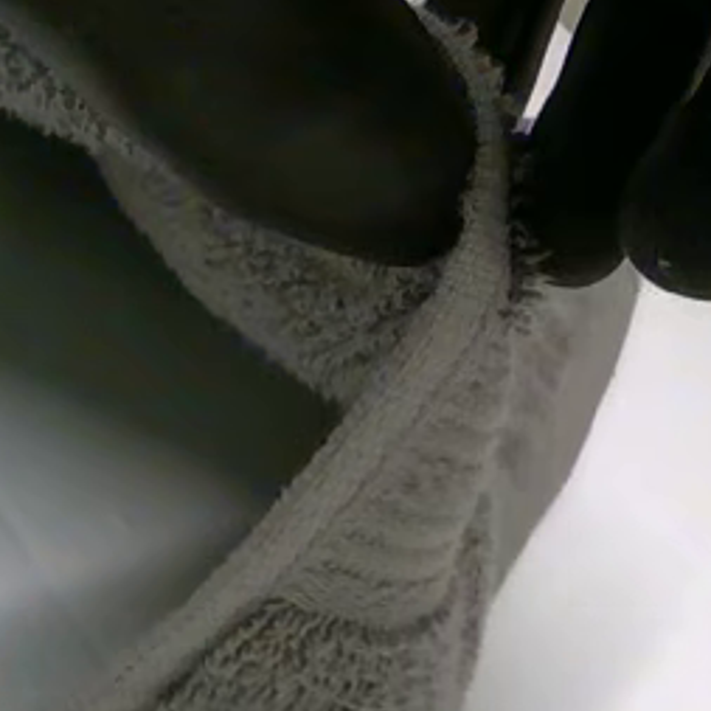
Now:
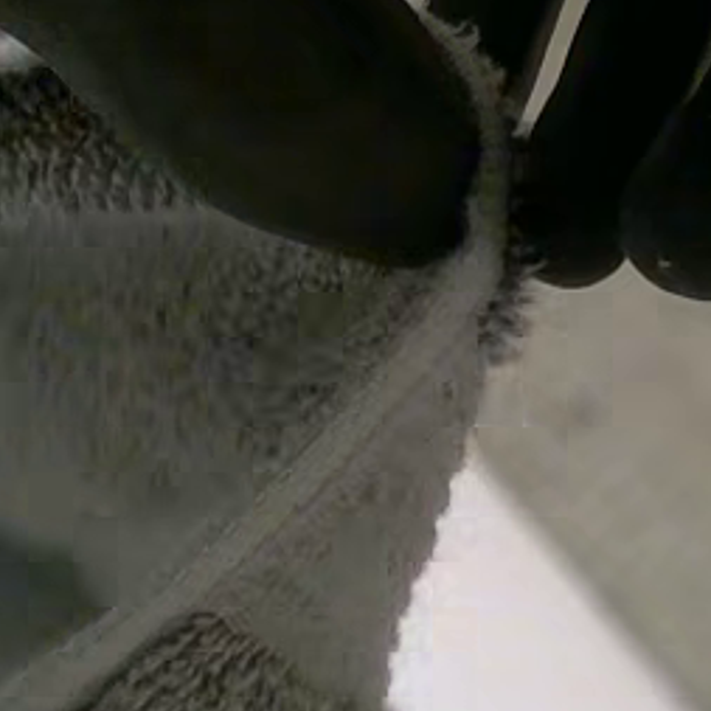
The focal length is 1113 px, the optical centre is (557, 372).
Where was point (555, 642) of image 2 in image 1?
out of view
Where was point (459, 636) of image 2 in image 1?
out of view
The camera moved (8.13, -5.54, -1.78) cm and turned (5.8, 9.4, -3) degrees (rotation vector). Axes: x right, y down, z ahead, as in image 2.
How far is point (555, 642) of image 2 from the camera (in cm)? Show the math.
Match in image 1: out of view, so can't triangulate
Depth ≈ 62.9 cm
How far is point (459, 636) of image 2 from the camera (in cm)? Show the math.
Match in image 1: out of view, so can't triangulate
Depth ≈ 56.2 cm
